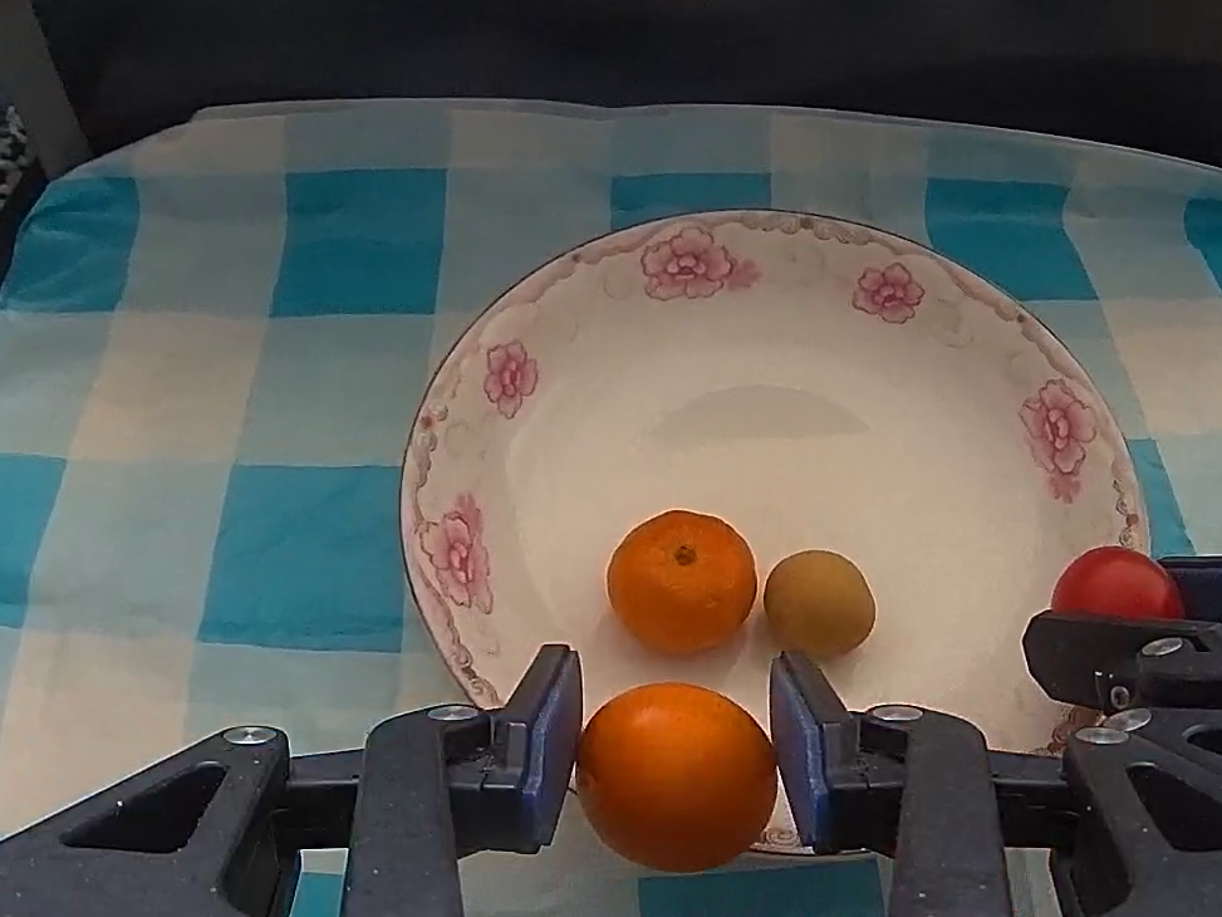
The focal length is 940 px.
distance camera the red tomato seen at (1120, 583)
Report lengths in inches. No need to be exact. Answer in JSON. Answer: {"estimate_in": 7}
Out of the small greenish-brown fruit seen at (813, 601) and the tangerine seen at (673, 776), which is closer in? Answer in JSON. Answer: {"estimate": "tangerine"}
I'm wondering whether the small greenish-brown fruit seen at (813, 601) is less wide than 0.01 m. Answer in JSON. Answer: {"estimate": false}
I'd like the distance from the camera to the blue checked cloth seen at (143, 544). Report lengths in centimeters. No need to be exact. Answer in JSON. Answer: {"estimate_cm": 23}
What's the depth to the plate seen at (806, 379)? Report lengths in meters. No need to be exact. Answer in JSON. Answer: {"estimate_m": 0.27}
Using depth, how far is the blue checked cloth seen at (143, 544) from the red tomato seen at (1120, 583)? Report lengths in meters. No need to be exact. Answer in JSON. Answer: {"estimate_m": 0.25}
